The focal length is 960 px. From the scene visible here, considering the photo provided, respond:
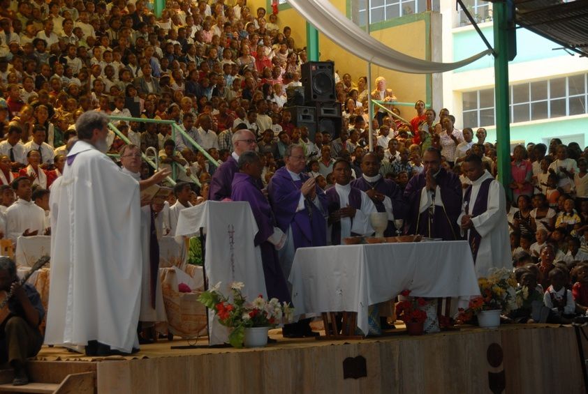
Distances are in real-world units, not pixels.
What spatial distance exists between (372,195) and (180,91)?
7.98m

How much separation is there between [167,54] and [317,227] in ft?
31.4

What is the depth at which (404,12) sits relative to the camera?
75.8 ft

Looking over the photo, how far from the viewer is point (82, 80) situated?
14.8 metres

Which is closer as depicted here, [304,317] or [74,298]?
[74,298]

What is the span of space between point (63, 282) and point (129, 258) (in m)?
0.49

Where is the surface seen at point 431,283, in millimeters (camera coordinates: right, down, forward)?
(1106, 698, 7762)

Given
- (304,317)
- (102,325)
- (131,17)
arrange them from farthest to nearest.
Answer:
(131,17)
(304,317)
(102,325)

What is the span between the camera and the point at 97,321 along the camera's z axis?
20.4 ft

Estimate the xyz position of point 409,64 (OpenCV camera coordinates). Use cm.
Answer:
(145, -166, 1205)

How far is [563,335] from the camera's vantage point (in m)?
8.40

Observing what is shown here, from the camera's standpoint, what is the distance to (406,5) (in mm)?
23156

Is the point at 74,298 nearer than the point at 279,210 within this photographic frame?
Yes

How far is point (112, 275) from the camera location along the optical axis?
629 cm

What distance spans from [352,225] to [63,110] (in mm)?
6421

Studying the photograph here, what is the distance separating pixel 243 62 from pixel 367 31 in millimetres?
7093

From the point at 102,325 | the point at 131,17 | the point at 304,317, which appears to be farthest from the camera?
the point at 131,17

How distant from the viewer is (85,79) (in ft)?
48.5

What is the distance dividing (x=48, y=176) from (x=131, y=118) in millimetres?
2049

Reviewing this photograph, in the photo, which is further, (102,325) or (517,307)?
(517,307)

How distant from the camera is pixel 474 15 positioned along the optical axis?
2458 cm

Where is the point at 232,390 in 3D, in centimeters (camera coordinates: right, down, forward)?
(-40, 127, 635)

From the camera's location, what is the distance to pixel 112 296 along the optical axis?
6258 mm
